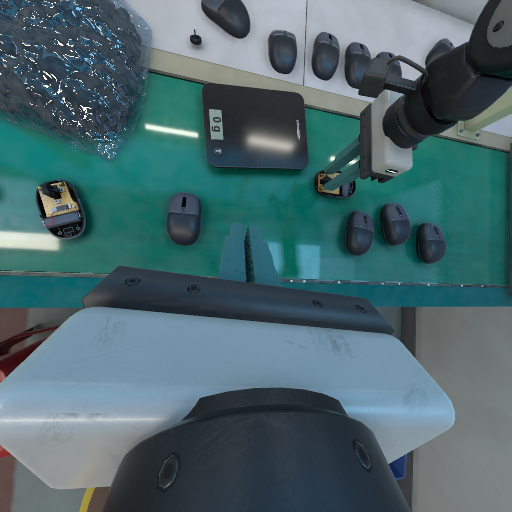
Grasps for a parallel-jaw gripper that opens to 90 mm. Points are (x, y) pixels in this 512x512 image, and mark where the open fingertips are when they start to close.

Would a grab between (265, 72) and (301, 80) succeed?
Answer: No

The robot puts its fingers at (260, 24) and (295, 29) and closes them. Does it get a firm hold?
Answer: No

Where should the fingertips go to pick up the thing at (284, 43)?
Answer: [[264, 52], [299, 55]]

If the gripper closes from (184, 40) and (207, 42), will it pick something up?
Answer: Yes

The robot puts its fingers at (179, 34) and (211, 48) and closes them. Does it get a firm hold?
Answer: Yes

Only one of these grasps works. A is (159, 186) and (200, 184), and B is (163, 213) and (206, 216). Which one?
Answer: B

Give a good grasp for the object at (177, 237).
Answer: [[163, 216], [206, 220]]

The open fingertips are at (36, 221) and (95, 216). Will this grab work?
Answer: Yes

